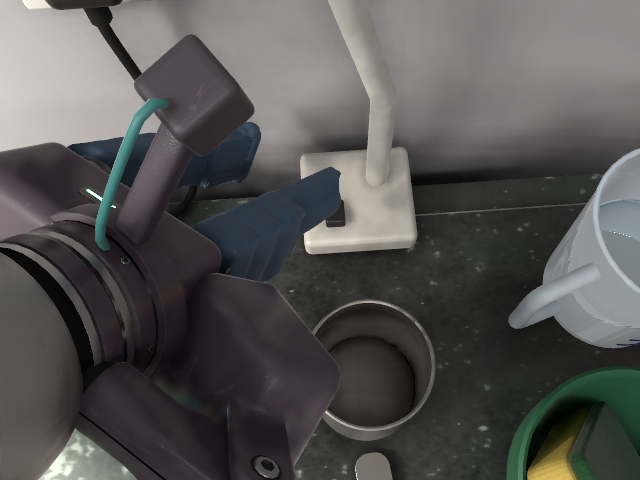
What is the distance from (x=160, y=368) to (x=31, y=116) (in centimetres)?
26.4

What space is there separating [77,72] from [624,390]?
0.372 metres

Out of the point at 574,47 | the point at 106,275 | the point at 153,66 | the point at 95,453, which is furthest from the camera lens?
the point at 95,453

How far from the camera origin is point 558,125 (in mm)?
457

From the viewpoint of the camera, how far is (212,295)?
0.219 metres

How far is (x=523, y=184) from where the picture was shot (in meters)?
0.465

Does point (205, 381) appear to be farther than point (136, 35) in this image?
No

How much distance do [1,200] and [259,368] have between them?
11.6 centimetres

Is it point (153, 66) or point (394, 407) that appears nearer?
point (153, 66)

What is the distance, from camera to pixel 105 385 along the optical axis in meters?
0.180

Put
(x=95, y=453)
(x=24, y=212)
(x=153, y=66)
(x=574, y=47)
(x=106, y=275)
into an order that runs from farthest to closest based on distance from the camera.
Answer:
(x=95, y=453) → (x=574, y=47) → (x=24, y=212) → (x=106, y=275) → (x=153, y=66)

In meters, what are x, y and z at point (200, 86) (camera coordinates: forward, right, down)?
(0.171, -0.034, -0.043)

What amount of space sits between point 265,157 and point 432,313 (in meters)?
0.175

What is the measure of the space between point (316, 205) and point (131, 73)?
0.124 metres

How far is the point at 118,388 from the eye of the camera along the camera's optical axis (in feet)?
0.593

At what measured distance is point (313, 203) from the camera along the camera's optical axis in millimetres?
342

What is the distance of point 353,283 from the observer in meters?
0.436

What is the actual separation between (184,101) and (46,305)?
0.068 metres

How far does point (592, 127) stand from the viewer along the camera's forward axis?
0.463 meters

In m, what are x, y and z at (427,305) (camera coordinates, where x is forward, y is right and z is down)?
(0.428, 0.075, 0.046)

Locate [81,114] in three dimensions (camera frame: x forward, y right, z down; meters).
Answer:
(0.409, -0.160, -0.084)

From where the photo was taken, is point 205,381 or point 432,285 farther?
point 432,285

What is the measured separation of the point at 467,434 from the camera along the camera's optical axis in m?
0.396
